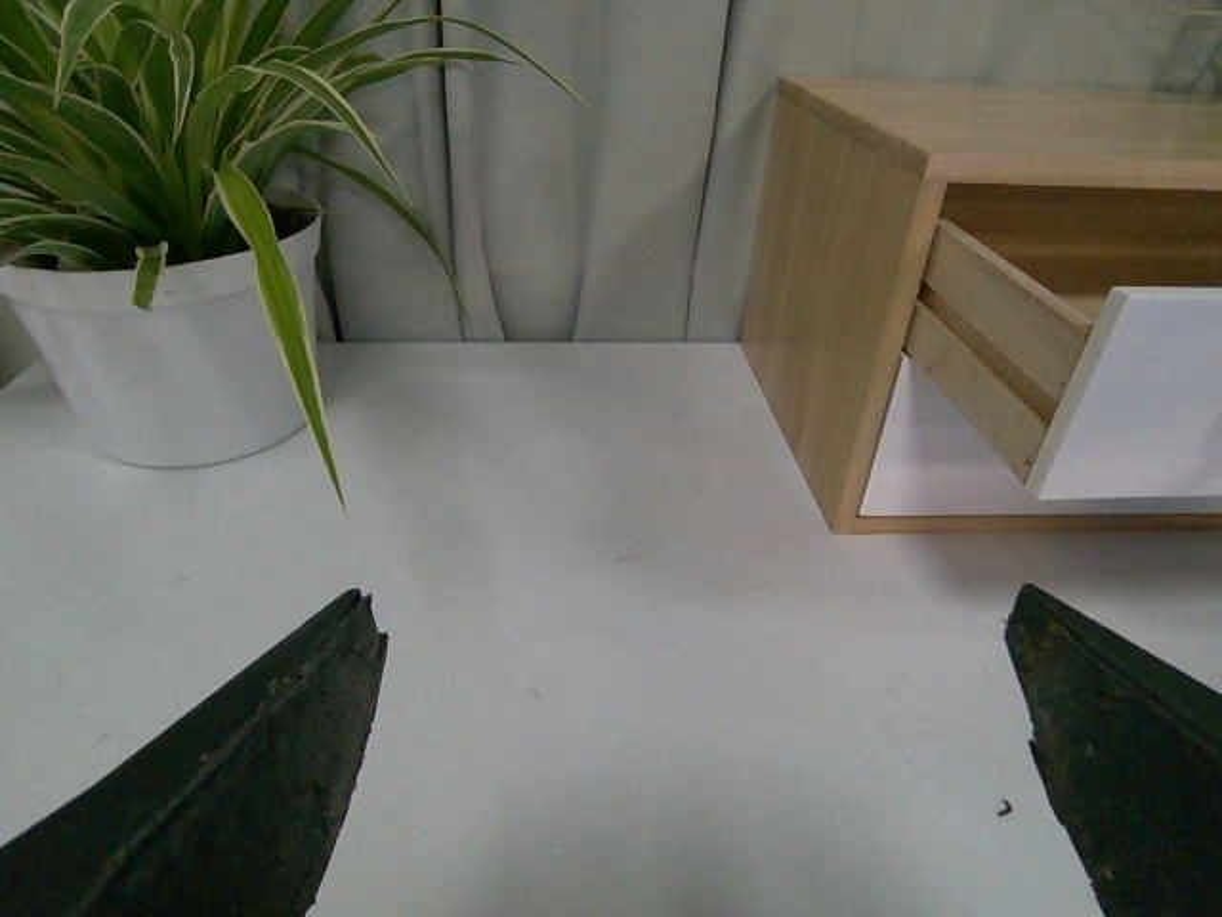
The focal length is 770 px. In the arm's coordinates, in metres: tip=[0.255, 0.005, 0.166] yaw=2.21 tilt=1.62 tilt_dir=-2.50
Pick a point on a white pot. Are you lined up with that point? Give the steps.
White pot: pixel (174, 365)
Where the gripper would land if lowered vertically: below the image
Gap right in the image: about -0.248 m
Gap up in the image: about 0.318 m
Image right, in the arm's axes = (cos(yaw), sin(yaw)) = (cos(2.21), sin(2.21)) = (-0.597, 0.803)
Image up, in the arm's axes = (-sin(yaw), cos(yaw)) = (-0.803, -0.597)
Move = gap right * image right + gap up * image up = -0.248 * (-0.597, 0.803) + 0.318 * (-0.803, -0.597) = (-0.107, -0.389) m
Target = tip + move = (0.255, 0.005) + (-0.107, -0.389) = (0.148, -0.384) m
Distance to move = sqrt((-0.107)^2 + (-0.389)^2) = 0.403 m
Lined up (within 0.02 m)? 0.403 >= 0.02, so no
